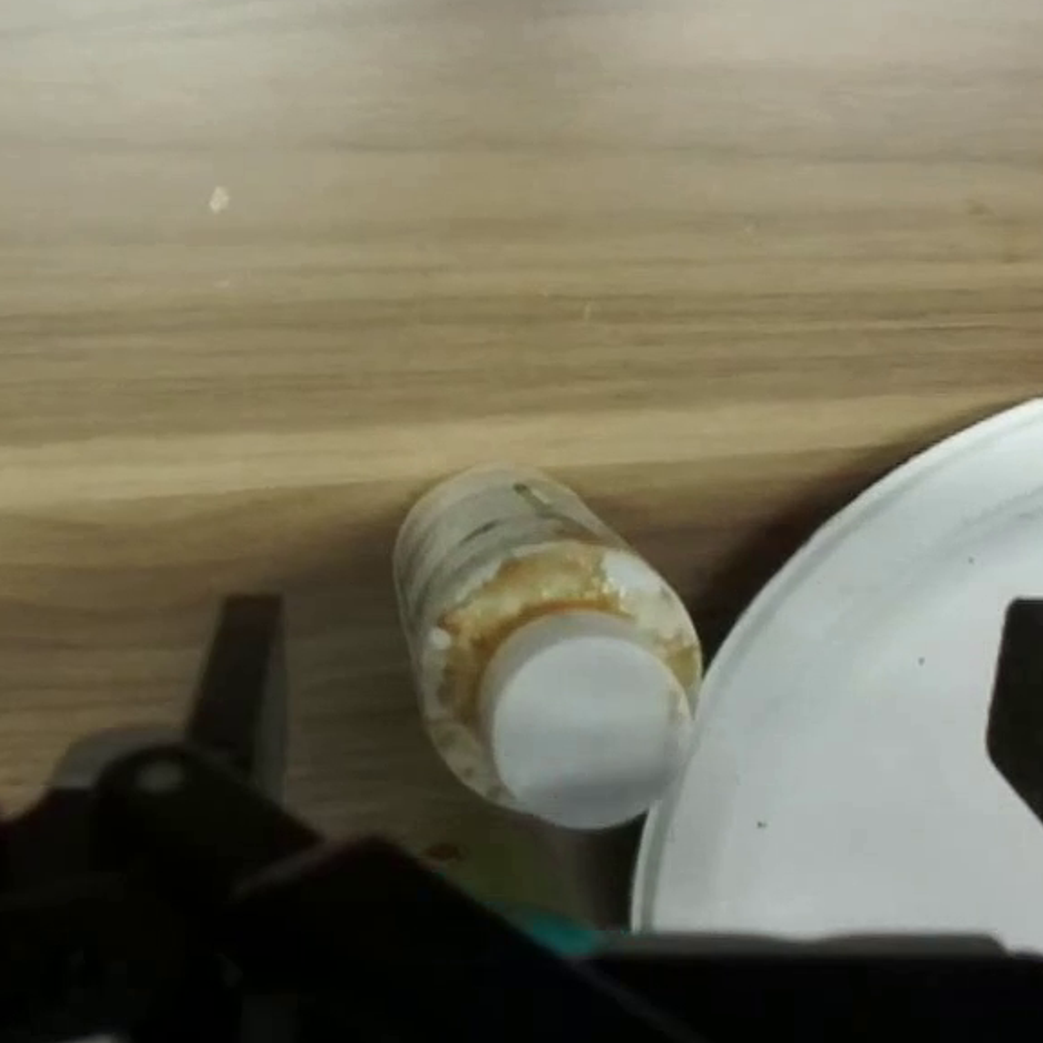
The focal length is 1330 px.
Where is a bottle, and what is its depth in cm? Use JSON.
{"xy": [554, 644], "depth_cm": 17.0}
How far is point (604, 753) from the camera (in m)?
0.172
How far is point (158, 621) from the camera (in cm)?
26.5
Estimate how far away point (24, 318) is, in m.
0.254
